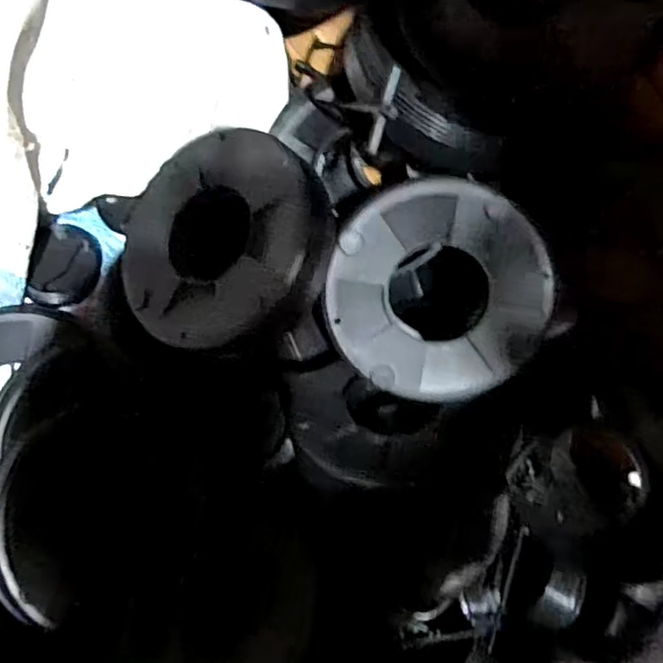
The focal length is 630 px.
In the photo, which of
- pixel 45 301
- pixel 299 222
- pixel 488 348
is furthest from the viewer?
pixel 45 301

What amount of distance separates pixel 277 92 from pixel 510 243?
22.2 centimetres

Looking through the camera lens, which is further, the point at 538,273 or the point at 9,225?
the point at 9,225

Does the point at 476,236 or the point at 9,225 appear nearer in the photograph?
the point at 476,236

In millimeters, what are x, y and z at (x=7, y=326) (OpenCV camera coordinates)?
(-255, -5, 482)

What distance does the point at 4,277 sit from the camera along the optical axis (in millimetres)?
484

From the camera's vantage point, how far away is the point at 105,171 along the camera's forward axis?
1.609 ft

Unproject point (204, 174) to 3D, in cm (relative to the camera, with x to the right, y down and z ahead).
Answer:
(-8.8, -10.9, 42.0)

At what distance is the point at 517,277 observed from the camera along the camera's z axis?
41.7cm

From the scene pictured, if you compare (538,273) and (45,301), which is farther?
(45,301)

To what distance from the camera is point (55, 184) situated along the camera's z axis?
0.477 m

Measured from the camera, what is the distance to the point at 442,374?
0.442m

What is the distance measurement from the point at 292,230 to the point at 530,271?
6.21 inches

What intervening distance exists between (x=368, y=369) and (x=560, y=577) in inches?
9.53

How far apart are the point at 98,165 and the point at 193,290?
0.537 ft

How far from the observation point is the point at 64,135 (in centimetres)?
46.4

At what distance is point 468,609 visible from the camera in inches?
22.13

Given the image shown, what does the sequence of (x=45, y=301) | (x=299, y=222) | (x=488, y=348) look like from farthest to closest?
(x=45, y=301) > (x=488, y=348) > (x=299, y=222)

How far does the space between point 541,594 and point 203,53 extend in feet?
1.615

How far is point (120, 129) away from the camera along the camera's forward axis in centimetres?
47.5

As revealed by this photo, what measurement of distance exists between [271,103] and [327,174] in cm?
7.6

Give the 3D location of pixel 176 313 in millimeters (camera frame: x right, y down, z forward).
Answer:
(-102, -13, 409)

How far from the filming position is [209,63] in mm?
462
